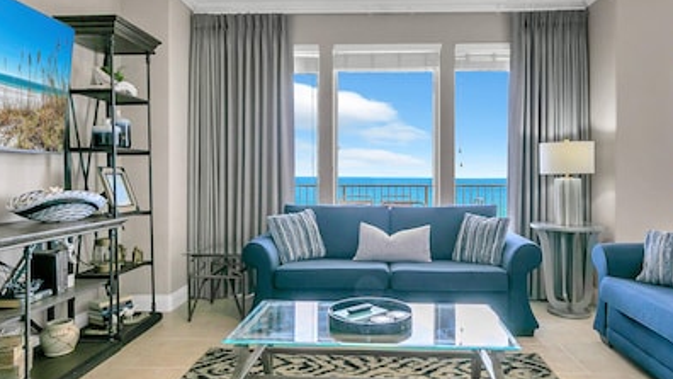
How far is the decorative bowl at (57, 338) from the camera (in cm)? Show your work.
Endpoints: (39, 338), (79, 338)
True span ~ 24.1 cm
Apparent span = 79 - 39 = 40 px
Focal length ~ 510 px
Distance = focal length * true span / apparent span = 510 * 24.1 / 40 = 307.3 cm
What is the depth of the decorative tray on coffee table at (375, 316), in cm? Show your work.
Endpoints: (329, 316), (411, 316)
True span ~ 39.2 cm
Apparent span = 411 - 329 = 82 px
Distance = focal length * true span / apparent span = 510 * 39.2 / 82 = 243.8 cm
